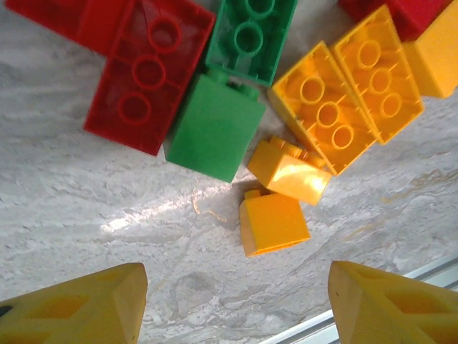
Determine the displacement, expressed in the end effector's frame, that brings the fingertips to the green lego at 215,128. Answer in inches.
Left by 0.4 inches, up by 1.5 inches, forward by 1.8 inches.
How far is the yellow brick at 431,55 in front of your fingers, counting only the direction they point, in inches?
~3.1 inches.
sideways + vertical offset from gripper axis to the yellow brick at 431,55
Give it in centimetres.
Right by 9.5 centimetres, up by 6.5 centimetres.
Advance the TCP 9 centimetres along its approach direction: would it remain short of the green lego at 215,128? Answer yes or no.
No.
